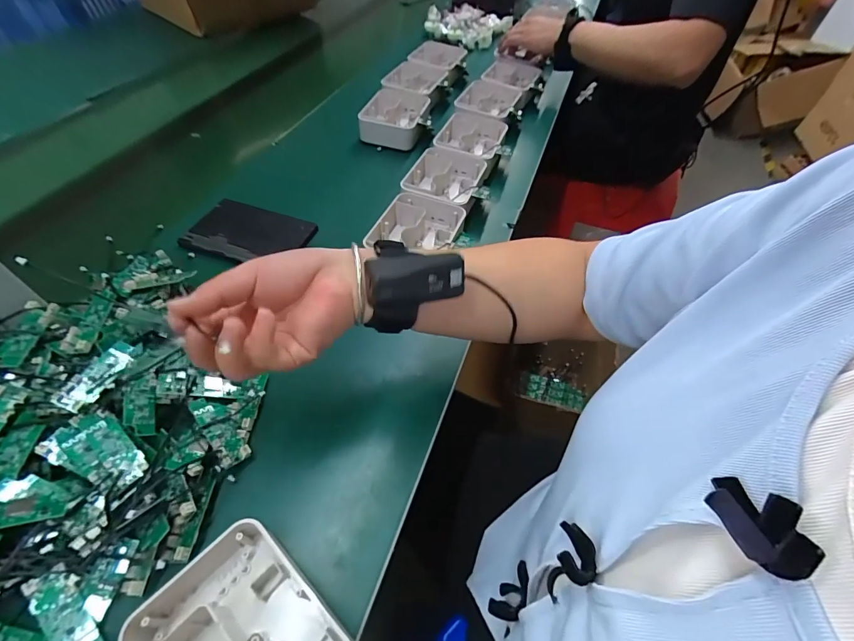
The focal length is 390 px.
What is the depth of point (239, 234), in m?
0.515
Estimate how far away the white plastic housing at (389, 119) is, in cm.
69.9
